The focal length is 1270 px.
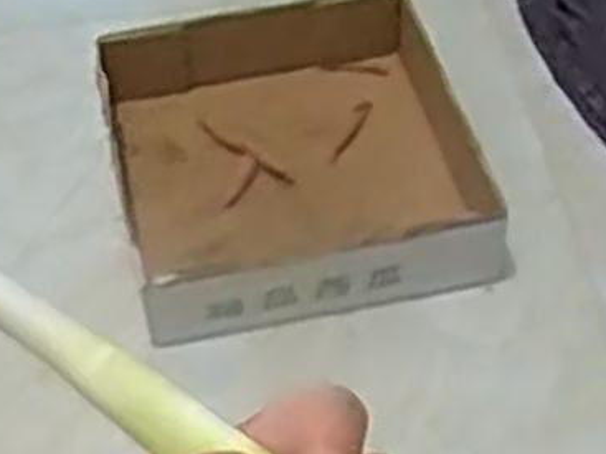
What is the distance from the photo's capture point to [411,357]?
3.636 ft

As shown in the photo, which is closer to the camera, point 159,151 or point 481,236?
point 481,236

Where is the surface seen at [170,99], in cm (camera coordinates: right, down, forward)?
(-13.8, -13.3, 132.2)

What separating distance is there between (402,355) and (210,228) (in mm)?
236

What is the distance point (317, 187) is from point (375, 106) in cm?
11.3

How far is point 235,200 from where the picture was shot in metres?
1.23

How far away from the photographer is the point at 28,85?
1382 millimetres

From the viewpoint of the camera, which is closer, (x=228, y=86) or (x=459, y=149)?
(x=459, y=149)

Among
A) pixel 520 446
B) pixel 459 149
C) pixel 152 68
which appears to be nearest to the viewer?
pixel 520 446

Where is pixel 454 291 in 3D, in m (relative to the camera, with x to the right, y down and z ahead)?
(0.134, 0.057, 1.137)

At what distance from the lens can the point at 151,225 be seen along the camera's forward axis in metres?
1.24

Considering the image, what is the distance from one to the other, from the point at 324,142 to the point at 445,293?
8.68 inches

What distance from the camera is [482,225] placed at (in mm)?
1104

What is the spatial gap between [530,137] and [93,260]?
0.44 meters

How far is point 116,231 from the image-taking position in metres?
1.20

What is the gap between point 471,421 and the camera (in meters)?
1.06

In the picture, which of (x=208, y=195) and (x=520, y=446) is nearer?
(x=520, y=446)

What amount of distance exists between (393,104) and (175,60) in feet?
0.75

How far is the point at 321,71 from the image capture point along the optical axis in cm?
132.4

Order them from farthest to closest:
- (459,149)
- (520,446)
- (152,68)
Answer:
1. (152,68)
2. (459,149)
3. (520,446)

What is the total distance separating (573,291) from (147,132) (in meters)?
0.46

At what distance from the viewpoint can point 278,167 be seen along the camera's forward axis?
1.25m

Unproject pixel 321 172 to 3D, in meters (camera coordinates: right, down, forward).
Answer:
(0.017, -0.053, 1.247)
